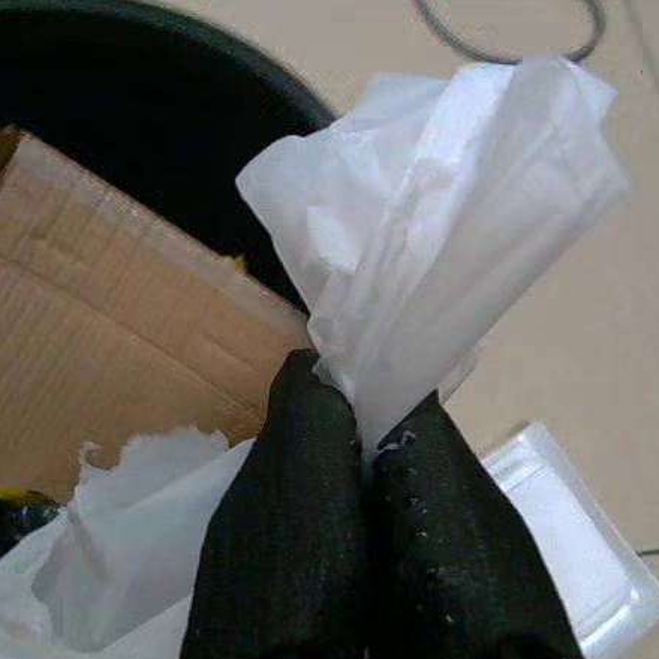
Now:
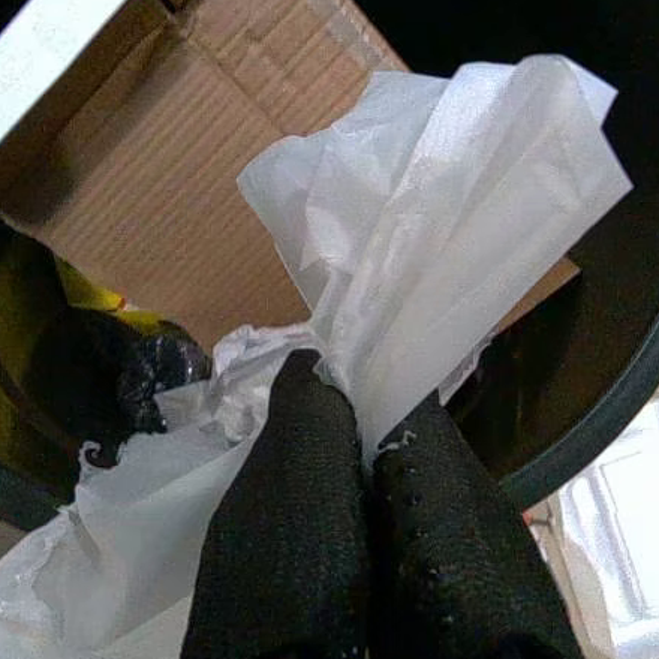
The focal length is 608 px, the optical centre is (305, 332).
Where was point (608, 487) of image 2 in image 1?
hidden
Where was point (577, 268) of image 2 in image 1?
hidden
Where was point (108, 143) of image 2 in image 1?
out of view
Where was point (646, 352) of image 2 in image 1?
hidden
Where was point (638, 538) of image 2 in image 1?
hidden
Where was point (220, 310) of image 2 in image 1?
[71, 468]
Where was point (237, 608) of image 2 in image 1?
on the gripper
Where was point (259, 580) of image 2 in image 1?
on the gripper
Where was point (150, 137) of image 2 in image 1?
out of view
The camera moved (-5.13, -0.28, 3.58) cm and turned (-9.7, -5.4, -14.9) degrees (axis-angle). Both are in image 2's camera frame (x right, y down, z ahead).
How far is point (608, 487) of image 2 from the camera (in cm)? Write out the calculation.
In image 1: hidden, so can't triangulate
Estimated depth ≈ 40.2 cm
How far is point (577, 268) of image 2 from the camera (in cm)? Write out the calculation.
In image 1: hidden, so can't triangulate
Estimated depth ≈ 21.7 cm
